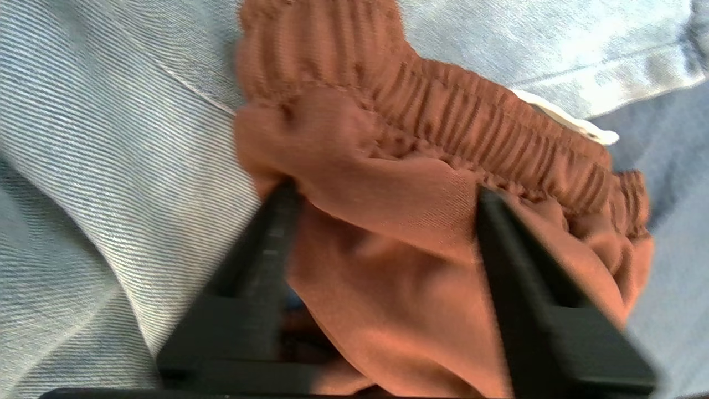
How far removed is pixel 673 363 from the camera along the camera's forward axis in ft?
1.345

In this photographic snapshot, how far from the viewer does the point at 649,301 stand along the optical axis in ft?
1.059
